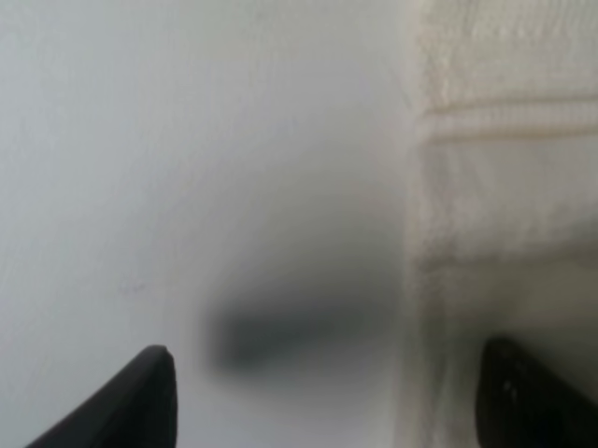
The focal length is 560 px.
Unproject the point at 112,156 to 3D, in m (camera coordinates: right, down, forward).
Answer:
(-0.035, -0.013, 0.103)

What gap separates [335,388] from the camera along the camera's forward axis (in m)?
0.123

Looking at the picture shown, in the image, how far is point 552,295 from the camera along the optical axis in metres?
0.113

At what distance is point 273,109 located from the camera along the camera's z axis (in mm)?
98

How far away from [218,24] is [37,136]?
39 mm

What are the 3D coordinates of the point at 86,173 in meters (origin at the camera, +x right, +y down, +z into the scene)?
(-0.040, -0.010, 0.105)

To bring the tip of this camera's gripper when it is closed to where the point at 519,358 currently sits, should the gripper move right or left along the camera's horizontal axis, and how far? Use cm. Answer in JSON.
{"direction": "right", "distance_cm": 3.7}

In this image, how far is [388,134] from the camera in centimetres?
10.0

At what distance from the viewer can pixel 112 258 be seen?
0.112m

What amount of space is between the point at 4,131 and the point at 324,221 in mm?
59

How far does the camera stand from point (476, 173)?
0.103 m

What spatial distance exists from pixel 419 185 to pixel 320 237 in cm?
2.1

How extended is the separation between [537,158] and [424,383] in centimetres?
5.3

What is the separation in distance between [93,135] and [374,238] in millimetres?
54

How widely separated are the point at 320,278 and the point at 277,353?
2.1cm

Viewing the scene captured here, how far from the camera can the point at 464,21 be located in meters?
0.093

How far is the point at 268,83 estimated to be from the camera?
97 mm

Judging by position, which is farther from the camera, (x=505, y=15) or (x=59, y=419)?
(x=59, y=419)

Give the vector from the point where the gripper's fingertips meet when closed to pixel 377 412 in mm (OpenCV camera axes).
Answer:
(13, 11, 2)

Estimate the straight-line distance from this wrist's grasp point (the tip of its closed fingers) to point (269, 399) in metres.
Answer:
0.013

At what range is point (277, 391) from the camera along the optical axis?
0.124 metres

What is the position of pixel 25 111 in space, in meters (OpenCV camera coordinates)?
(-0.049, -0.020, 0.100)

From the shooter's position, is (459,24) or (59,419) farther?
(59,419)
